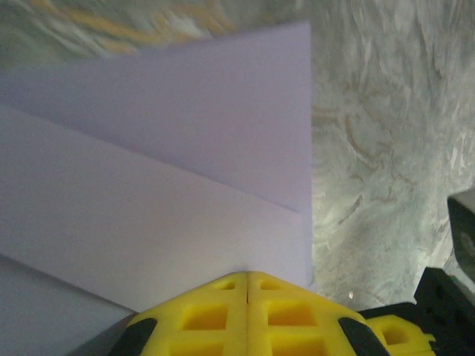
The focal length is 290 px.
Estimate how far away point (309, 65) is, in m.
0.09
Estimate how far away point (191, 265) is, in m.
0.08
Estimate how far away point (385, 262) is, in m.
0.21
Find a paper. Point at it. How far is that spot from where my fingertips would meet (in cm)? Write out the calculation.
Where the fingertips would meet: at (245, 287), depth ≈ 9.3 cm
Paper: at (130, 228), depth ≈ 6.1 cm
Ahead = object depth - fingertip depth = 6.1 - 9.3 = -3.2 cm
Right of the fingertips ≈ -2.5 cm
Down from the fingertips ≈ -2.5 cm
Distance = sqrt(ahead^2 + right^2 + down^2) = sqrt((-3.2)^2 + (-2.5)^2 + (-2.5)^2) = 4.8 cm
